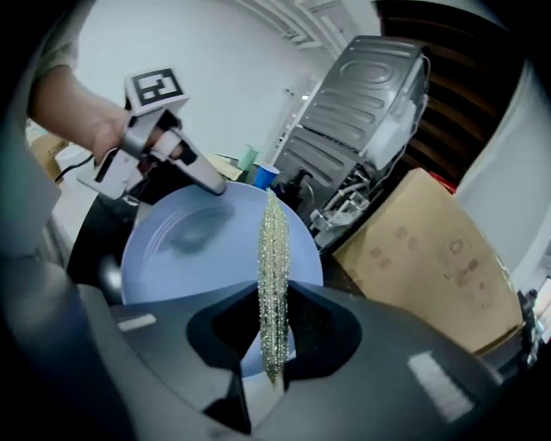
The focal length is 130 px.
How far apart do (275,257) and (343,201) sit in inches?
25.53

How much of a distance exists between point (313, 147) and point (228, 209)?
64.8 centimetres

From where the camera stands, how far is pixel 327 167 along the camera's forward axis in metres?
0.603

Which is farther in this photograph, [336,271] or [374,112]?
[374,112]

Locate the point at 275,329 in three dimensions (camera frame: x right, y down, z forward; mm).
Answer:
(-3, 83, 78)

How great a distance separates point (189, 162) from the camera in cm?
12.7

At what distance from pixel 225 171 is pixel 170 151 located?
0.281 m

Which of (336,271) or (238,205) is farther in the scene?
(336,271)

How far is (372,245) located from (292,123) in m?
2.547

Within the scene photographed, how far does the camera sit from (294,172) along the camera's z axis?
29.79 inches

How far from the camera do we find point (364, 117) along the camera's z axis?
0.445m

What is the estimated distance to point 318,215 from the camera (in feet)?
0.648

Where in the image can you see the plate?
(190, 251)

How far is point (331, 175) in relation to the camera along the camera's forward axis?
1.940 ft

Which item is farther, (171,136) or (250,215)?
(250,215)

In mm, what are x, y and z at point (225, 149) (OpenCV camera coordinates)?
(-892, -1118, 1929)

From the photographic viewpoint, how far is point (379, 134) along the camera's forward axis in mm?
433

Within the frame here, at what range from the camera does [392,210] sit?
0.754ft

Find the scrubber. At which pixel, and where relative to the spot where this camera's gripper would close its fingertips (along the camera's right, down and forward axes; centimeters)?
[273,276], offset (0.3, -1.3, -2.4)
